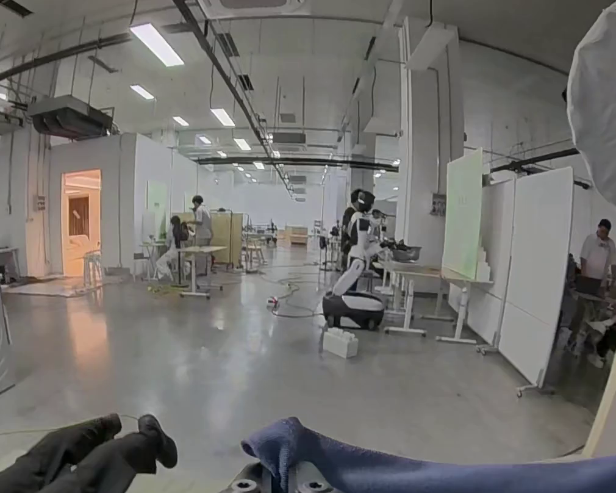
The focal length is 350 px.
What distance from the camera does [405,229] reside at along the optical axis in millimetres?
5722

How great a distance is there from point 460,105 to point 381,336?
15.008 feet

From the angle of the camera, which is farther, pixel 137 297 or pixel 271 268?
pixel 271 268

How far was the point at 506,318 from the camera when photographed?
305.8 cm

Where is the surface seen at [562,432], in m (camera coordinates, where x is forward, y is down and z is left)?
(1.706, 1.136, -1.766)

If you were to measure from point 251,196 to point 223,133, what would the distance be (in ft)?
5.48

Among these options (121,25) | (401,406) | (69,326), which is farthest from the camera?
(121,25)

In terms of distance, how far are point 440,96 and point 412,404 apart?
5426 mm

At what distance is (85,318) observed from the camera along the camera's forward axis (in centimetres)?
371.8

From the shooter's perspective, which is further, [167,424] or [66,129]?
[66,129]

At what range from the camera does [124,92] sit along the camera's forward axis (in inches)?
252.06

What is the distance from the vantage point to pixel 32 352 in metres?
2.47

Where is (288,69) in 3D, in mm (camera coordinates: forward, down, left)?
(6896, -3785, 350)

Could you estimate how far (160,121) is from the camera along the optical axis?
7.31 m

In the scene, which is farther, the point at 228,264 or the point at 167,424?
the point at 228,264

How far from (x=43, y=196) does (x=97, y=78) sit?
2.71 meters

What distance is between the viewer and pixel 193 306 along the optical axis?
4566 mm

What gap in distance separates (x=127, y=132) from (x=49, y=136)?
6.350ft

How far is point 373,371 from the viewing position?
274.0 centimetres

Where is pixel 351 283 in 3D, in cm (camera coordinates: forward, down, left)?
(394.1, 41.3, -50.0)

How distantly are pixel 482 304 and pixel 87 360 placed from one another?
13.564 feet

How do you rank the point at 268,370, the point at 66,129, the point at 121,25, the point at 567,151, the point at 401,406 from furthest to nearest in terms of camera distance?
1. the point at 567,151
2. the point at 66,129
3. the point at 121,25
4. the point at 268,370
5. the point at 401,406

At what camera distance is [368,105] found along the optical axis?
7016 millimetres
